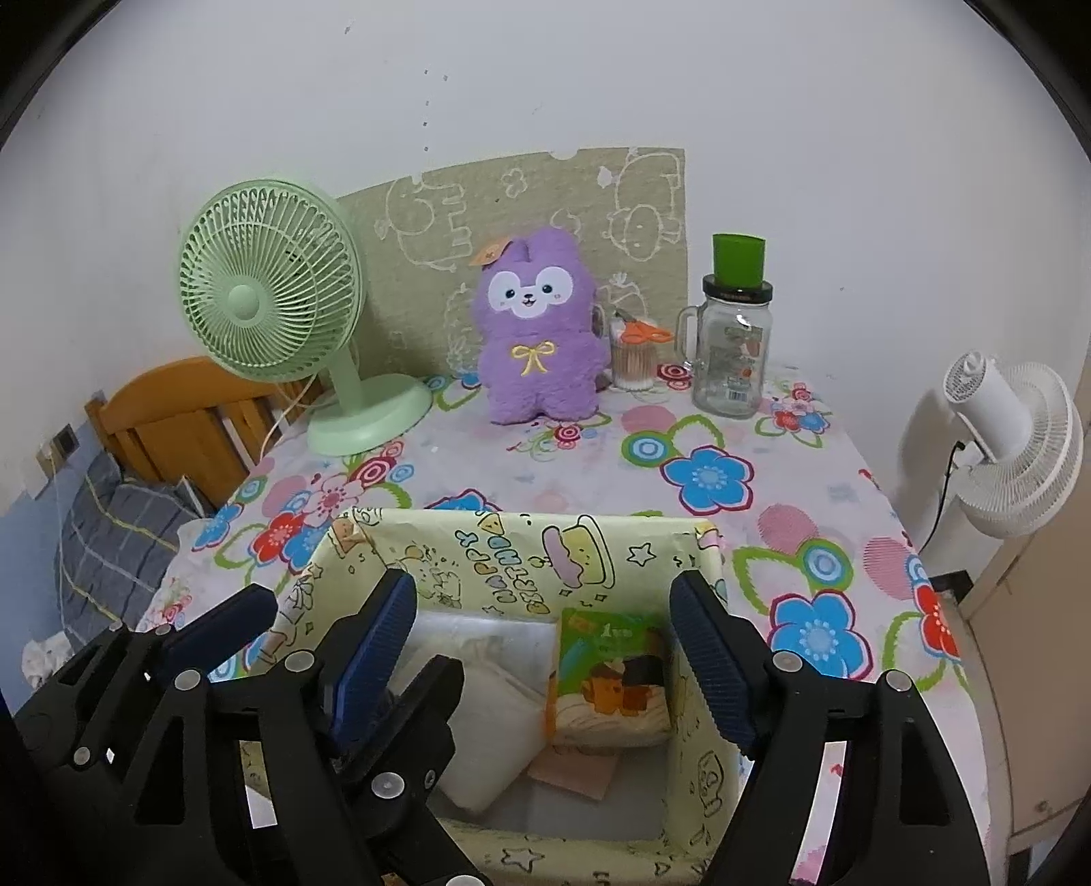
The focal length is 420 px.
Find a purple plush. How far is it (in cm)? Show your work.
Location: (539, 361)
Endpoints: (480, 330), (591, 321)
Size in pixels = sqrt((591 - 480)**2 + (330 - 321)**2) = 111 px
Real size ~ 11.9 cm
Distance from the camera = focal length * real size / size in pixels = 420 * 11.9 / 111 = 45.0 cm
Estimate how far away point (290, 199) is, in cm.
25.4
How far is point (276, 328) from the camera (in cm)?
31.4
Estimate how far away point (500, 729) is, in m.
0.173
